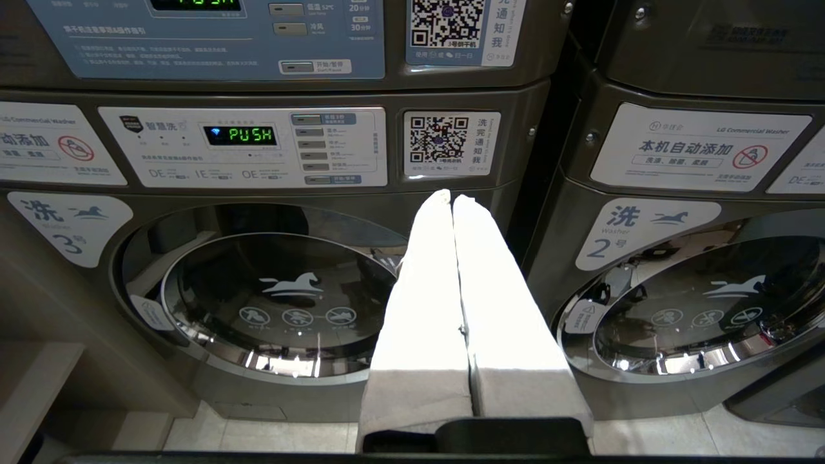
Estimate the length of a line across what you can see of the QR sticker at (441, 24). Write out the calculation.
True size ≈ 6.4 cm
Endpoints: (410, 24), (482, 24)
Size in the image = 482 − 410 = 72 px
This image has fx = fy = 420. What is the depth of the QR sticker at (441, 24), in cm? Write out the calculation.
Depth = focal length × true size ÷ size in the image = 420 × 6.4 ÷ 72 = 37.3 cm
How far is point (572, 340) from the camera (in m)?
0.79
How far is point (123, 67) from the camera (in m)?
0.38
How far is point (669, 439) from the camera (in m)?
1.15
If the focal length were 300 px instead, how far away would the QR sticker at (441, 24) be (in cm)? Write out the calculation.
Depth = focal length × true size ÷ size in the image = 300 × 6.4 ÷ 72 = 26.7 cm
